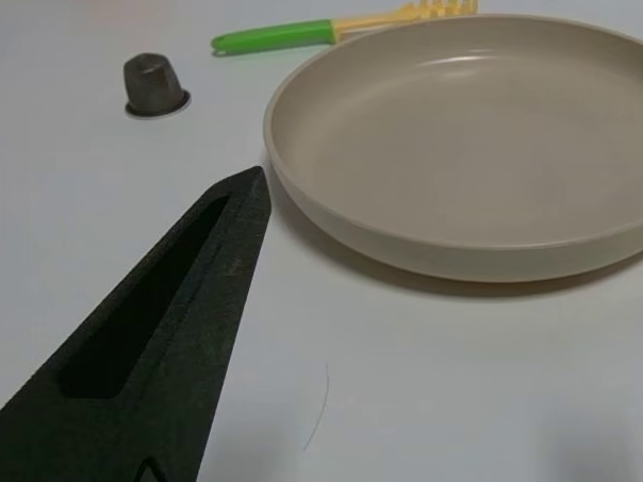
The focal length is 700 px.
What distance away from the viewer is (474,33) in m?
0.399

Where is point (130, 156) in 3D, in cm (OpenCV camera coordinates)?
(-9.4, -4.3, 37.9)

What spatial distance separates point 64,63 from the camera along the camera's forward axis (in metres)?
0.484

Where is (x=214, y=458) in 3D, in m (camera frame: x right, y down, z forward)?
(-0.032, 0.068, 0.229)

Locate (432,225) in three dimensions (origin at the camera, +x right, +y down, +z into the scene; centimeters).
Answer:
(4.9, -0.7, 29.8)

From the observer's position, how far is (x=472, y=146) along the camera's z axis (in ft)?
1.117

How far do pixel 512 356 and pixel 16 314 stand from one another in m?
0.190

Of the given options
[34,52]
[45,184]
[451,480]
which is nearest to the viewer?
[451,480]

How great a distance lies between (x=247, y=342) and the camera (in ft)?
0.871

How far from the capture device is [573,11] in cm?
47.3

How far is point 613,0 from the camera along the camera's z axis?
48.4 cm

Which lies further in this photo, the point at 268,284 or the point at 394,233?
the point at 268,284

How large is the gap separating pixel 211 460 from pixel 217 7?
0.397 m

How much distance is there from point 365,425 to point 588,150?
18.3 cm

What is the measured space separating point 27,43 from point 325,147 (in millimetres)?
274

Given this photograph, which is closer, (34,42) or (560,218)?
(560,218)

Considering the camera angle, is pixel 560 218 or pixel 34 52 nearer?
pixel 560 218

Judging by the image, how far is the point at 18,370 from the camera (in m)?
0.272

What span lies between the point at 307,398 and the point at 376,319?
0.136ft

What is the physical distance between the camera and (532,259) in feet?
0.803

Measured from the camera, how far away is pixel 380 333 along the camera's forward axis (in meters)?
0.259

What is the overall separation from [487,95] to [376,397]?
0.672 feet

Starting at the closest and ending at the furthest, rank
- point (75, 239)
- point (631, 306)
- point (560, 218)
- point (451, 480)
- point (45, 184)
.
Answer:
point (451, 480) → point (631, 306) → point (560, 218) → point (75, 239) → point (45, 184)
